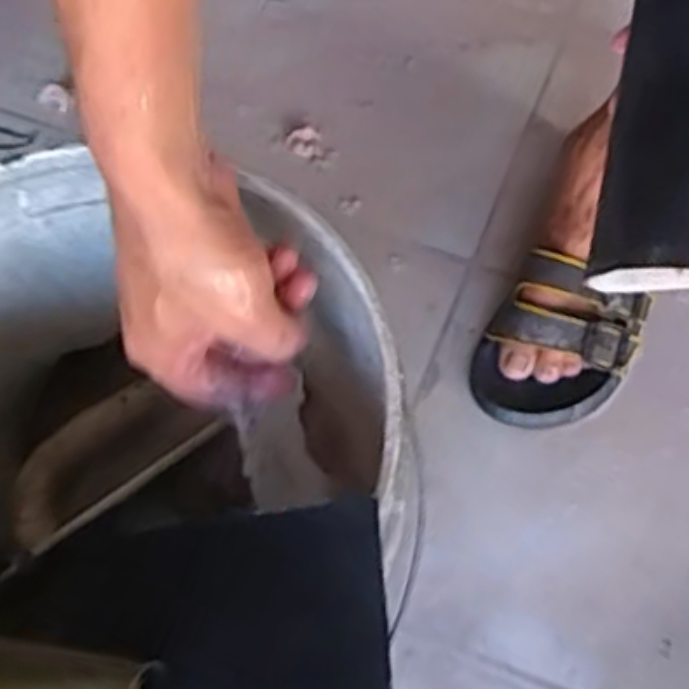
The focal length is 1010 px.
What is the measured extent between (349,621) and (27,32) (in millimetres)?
773

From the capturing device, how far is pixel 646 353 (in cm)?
79.0

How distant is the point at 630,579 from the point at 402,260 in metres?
0.316

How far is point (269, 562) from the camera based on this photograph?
0.430 metres

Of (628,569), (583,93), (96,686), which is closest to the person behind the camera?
(96,686)

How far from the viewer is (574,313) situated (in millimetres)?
765

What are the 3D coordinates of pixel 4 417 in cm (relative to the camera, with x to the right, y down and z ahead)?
(-21.9, 4.6, 66.9)

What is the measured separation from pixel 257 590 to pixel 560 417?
0.410m

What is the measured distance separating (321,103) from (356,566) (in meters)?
0.599

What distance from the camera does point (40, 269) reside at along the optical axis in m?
0.605

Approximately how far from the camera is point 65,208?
1.877 ft

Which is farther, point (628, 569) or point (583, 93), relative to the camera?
point (583, 93)

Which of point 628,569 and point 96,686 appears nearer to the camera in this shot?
point 96,686

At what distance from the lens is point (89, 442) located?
667mm

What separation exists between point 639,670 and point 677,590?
0.062 meters

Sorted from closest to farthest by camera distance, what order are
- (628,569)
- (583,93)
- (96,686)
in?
(96,686) → (628,569) → (583,93)

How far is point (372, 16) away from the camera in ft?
3.222

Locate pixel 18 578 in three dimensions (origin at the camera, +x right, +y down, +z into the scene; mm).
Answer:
(-191, 136, 616)

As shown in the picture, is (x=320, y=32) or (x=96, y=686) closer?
(x=96, y=686)

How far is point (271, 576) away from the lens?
1.400 feet

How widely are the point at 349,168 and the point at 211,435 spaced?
0.341 meters

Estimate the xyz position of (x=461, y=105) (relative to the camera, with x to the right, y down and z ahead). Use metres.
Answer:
(0.111, -0.226, 0.933)

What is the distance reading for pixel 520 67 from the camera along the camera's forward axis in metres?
0.947
